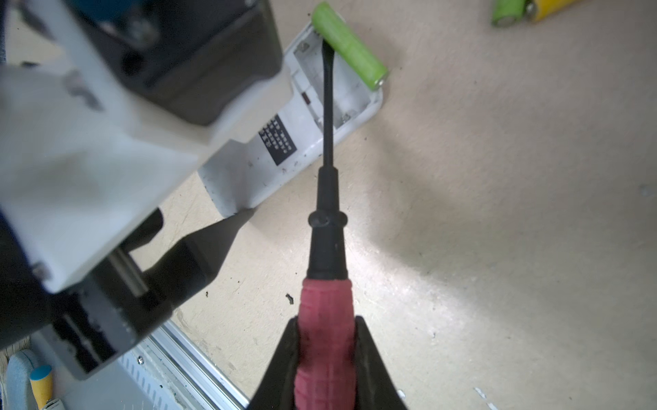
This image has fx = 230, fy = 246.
- Which object, point [530, 92] or point [143, 308], has more distance to the camera?
- My answer is point [530, 92].
- Check whether the distance from the camera to point [204, 158] exceeds 0.15 meters.
- no
- Where along the depth axis is point [92, 314], counting from the camera?
- It's roughly 0.076 meters from the lens.
